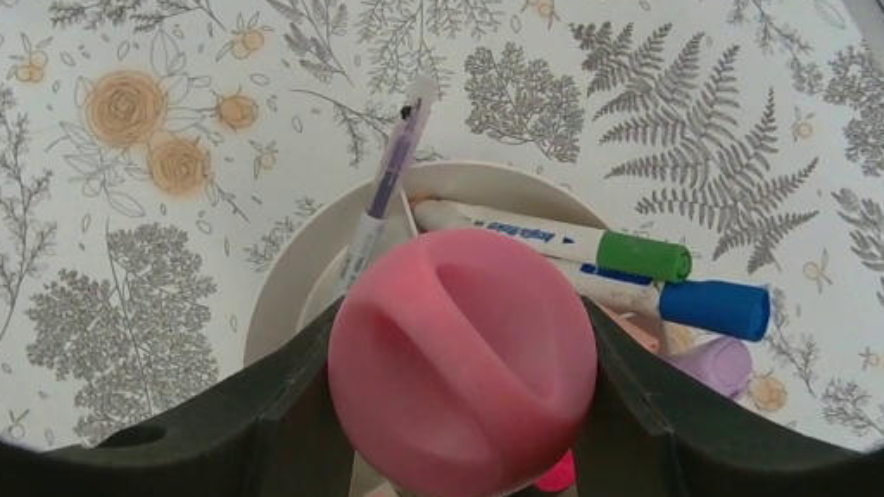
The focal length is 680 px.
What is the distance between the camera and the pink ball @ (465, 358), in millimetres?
105 millimetres.

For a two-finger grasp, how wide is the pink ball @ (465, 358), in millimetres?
44 millimetres.

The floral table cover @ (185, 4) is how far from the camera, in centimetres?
34.6 centimetres.

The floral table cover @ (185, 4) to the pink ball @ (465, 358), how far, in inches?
12.3 inches.

